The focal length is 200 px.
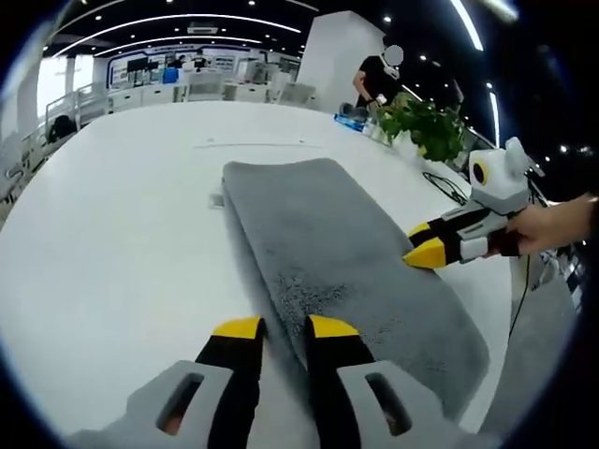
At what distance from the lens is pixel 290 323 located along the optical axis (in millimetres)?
117

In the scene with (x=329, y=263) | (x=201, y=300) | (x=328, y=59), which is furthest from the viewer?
(x=328, y=59)

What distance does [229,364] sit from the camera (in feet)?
0.200

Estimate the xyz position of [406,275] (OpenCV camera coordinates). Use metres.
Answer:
(0.108, 0.045, 0.163)

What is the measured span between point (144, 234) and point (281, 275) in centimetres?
13.5

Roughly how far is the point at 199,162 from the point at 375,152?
531 mm

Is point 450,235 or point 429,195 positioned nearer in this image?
point 450,235

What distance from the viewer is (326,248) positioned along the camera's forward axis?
166 millimetres

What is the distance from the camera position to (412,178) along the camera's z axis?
0.492 metres

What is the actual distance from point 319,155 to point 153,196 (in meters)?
0.319

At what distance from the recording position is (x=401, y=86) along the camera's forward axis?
44.41 inches

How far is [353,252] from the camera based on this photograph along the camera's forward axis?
0.554ft

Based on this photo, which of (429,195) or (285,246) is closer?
(285,246)

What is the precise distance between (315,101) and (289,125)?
265.5 centimetres

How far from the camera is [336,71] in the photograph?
229.9cm

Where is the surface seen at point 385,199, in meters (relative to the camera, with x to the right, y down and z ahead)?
(0.160, -0.049, 0.318)

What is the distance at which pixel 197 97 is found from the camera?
6.189 feet

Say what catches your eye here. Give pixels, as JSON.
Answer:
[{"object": "white table", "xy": [122, 206]}]
